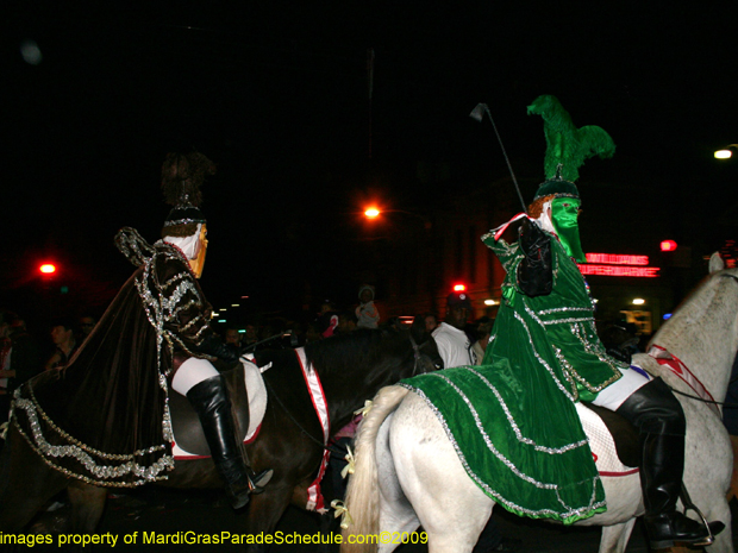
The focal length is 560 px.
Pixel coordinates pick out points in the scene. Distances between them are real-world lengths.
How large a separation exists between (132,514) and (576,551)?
518 centimetres

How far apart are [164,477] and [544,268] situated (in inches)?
114

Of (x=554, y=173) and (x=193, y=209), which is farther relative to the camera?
(x=193, y=209)

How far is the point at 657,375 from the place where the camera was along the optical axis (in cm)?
377

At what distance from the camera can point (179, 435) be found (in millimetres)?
4014

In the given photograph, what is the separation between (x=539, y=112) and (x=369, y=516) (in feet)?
8.75

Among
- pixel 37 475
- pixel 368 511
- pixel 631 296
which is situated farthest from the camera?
pixel 631 296

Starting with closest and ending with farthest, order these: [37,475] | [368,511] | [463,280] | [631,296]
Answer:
[368,511] → [37,475] → [631,296] → [463,280]

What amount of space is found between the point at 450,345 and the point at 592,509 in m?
2.94

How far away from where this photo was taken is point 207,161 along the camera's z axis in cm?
465

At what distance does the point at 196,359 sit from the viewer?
410cm

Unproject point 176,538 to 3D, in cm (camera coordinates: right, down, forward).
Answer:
(-209, 284, 618)

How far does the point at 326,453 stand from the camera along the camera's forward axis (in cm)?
460

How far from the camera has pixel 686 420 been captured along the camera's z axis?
11.5 feet

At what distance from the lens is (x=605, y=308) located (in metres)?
22.7

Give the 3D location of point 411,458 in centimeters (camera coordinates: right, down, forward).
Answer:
(23, 100, 310)

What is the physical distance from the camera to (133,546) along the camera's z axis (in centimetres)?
596

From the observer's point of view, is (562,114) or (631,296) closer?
(562,114)

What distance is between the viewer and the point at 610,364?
335 cm

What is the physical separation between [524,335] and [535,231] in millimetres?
692

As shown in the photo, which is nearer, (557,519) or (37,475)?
(557,519)

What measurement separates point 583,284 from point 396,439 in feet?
4.88

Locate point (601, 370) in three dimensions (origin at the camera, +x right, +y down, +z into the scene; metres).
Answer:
(1.38, 0.56, 3.32)
